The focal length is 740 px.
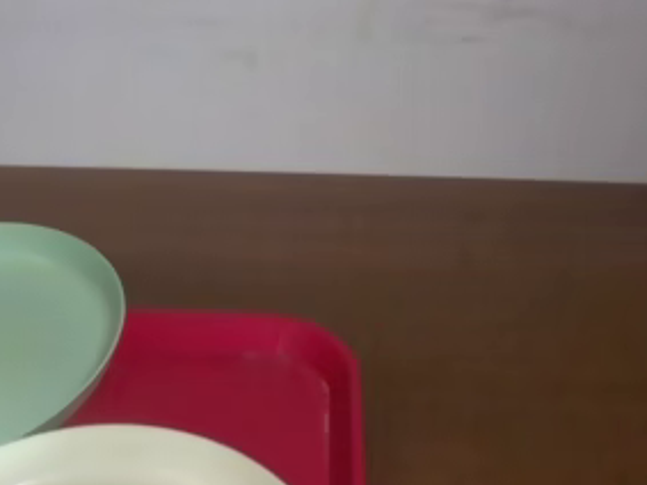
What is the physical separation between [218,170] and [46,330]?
27.6cm

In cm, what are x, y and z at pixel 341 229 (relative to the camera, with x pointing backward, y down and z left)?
(-54.8, -0.9, -1.2)

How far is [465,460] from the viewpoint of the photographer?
1.147 ft

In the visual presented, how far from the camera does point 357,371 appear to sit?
14.80 inches

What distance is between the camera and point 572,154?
63.0 centimetres

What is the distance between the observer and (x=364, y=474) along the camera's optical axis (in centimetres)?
32.0

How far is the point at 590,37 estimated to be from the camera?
586 millimetres

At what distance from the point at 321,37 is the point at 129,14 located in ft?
0.50

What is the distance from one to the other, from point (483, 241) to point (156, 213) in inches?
9.52

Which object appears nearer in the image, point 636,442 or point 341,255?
point 636,442

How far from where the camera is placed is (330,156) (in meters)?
0.63

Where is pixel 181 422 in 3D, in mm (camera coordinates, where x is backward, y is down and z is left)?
(-357, 88, 70)

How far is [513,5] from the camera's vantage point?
57.4 cm

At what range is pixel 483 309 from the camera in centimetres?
46.4

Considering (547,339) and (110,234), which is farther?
(110,234)

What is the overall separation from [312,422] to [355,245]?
187mm

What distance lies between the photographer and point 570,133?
623 mm

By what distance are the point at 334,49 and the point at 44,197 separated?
10.23 inches

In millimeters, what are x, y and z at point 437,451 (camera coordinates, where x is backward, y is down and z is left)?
(-353, 98, -52)

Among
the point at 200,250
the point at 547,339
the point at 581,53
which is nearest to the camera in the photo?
the point at 547,339

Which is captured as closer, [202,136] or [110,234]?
[110,234]

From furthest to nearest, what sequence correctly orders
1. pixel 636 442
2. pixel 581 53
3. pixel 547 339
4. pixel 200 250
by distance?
pixel 581 53 → pixel 200 250 → pixel 547 339 → pixel 636 442

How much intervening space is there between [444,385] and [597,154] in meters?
0.32
